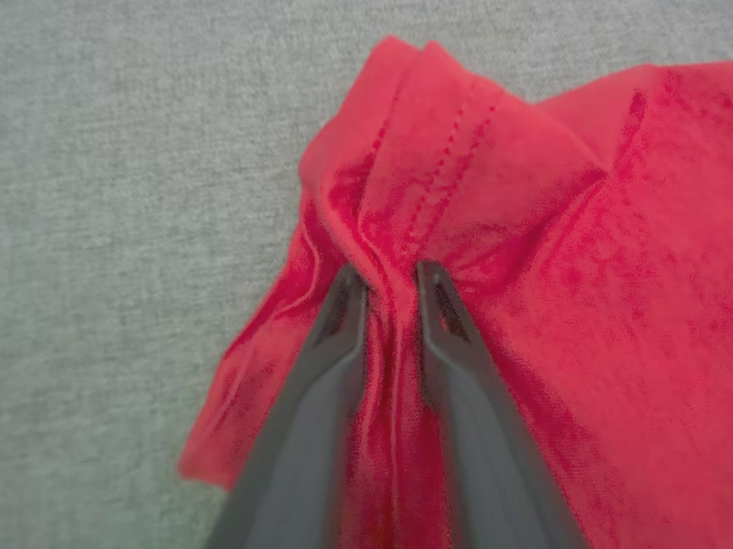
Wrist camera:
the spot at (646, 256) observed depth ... 3.7 inches
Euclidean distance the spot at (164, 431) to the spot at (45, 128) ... 3.0 inches
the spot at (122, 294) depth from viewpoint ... 4.0 inches
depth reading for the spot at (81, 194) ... 4.2 inches
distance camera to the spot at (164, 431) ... 3.7 inches
